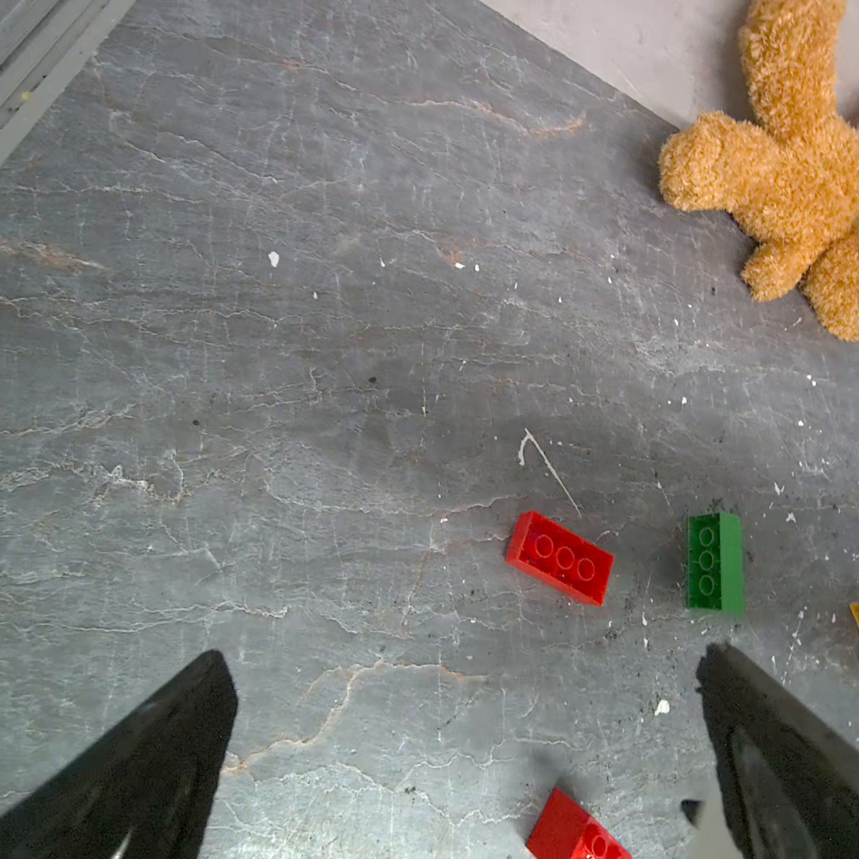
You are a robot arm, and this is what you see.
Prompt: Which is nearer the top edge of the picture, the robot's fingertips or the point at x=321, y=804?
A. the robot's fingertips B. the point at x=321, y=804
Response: A

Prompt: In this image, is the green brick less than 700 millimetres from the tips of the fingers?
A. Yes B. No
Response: A

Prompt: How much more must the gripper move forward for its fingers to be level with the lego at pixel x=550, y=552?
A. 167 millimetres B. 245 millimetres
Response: A

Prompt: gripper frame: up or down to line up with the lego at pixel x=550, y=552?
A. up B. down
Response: B

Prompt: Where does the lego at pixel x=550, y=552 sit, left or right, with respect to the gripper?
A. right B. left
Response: A

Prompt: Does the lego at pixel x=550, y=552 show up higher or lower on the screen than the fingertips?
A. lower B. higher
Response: B

